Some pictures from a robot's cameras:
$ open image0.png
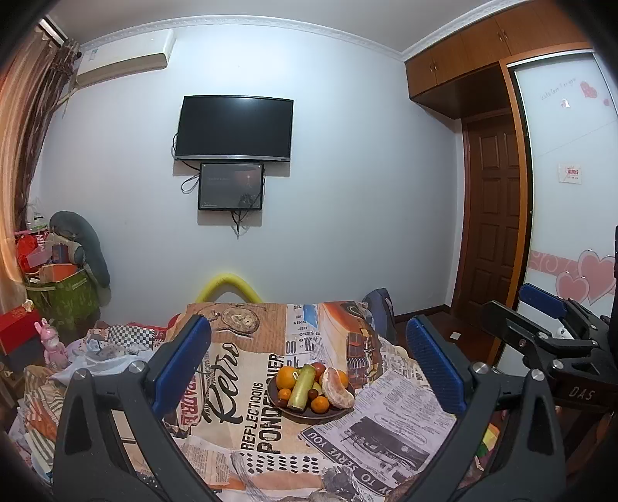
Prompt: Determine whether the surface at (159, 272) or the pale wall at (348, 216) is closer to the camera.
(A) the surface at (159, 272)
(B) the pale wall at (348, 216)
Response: (A) the surface at (159, 272)

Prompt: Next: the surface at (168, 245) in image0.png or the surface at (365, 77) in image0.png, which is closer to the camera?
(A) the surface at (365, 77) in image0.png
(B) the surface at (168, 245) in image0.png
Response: (B) the surface at (168, 245) in image0.png

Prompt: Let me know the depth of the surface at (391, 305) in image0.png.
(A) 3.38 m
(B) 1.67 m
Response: (B) 1.67 m

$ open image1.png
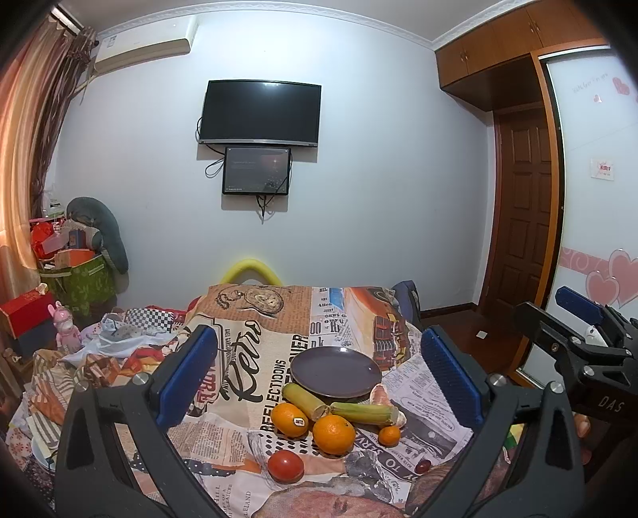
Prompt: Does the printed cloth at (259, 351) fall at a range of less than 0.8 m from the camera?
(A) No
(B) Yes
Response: (B) Yes

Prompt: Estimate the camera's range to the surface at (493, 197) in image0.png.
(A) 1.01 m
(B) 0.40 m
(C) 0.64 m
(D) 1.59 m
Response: (D) 1.59 m

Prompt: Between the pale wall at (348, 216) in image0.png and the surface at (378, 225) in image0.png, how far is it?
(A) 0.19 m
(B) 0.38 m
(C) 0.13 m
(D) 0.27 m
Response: (D) 0.27 m

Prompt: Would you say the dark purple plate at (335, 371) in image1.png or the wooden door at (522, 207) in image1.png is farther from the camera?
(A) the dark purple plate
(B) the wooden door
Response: (B) the wooden door

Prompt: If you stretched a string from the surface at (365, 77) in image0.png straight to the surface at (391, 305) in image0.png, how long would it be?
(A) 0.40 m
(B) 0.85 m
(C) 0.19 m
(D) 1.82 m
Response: (D) 1.82 m

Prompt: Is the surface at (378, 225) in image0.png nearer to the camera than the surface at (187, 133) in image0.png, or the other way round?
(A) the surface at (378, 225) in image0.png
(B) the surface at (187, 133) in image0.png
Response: (B) the surface at (187, 133) in image0.png

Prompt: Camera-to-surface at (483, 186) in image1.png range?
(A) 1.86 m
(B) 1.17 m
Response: (A) 1.86 m

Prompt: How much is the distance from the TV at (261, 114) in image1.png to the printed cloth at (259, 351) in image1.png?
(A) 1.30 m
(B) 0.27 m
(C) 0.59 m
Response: (A) 1.30 m

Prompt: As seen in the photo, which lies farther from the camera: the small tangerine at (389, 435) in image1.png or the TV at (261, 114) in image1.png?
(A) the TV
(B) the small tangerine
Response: (A) the TV

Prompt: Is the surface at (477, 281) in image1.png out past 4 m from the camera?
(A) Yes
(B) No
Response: (B) No

